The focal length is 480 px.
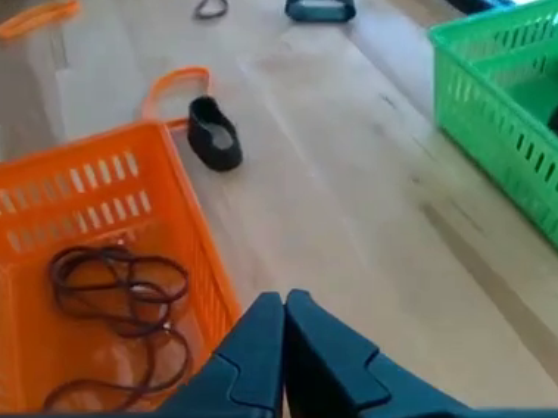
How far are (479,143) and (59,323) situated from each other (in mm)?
240

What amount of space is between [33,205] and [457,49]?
249mm

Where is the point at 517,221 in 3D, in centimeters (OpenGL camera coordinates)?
(12.4, -0.7, -26.0)

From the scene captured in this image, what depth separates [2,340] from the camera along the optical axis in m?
0.207

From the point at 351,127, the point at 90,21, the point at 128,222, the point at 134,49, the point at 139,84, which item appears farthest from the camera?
the point at 90,21

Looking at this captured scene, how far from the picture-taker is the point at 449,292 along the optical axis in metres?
0.234

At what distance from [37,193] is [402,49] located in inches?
10.83

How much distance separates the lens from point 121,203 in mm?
249

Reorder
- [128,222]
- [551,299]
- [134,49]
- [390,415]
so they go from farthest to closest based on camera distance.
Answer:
[134,49] > [128,222] > [551,299] > [390,415]

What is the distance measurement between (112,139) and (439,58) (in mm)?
182

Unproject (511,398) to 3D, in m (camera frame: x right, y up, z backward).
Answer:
(0.096, -0.078, -0.201)

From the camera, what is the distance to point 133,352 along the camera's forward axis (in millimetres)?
210

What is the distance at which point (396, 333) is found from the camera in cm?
22.1

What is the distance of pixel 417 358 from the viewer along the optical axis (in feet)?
0.698

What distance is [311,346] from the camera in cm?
7.6

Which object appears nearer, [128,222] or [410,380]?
[410,380]

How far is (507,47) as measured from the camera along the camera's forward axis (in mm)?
304

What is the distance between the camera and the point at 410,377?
0.219 ft

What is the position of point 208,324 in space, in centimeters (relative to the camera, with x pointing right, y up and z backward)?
(-3.2, -5.2, -21.0)

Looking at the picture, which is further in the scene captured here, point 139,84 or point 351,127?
point 139,84

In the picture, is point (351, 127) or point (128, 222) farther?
point (351, 127)

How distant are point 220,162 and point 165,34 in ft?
0.560

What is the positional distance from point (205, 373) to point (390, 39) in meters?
0.359
